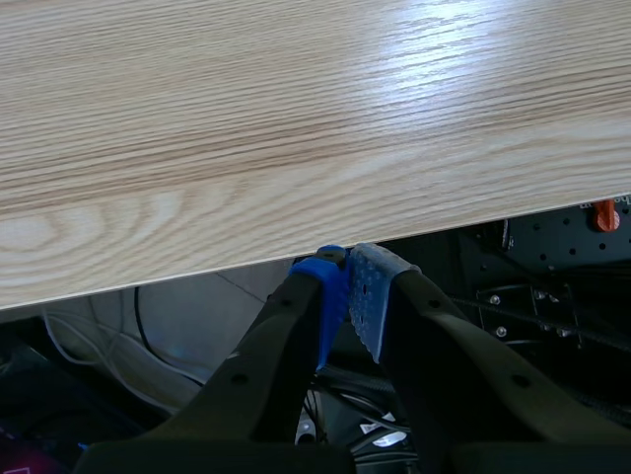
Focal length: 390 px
Prompt: Who's farther from the camera here, pixel (592, 65) or pixel (366, 291)?
Response: pixel (592, 65)

Prompt: Who's farther from the camera here, pixel (69, 214) or pixel (348, 373)?
Response: pixel (348, 373)

Prompt: What's the distance from my viewpoint to pixel (65, 216) in cm? Number only.
Response: 15.6

Prompt: From this vantage point, how far off is pixel (93, 194) in cm? Number only.
Response: 15.6

Prompt: What is the true 3D distance from pixel (65, 216) to pixel (348, 373) in cm? Number only.
Response: 27.3

Prompt: Camera distance of pixel (441, 198) in cm? Number only.
Response: 15.7

Prompt: What's the length of the vector from pixel (592, 65) to pixel (441, 198) in cm? Number only.
Response: 8.6

Prompt: Can you measure pixel (366, 291) to pixel (93, 194) in cm? Number only.
Response: 11.8

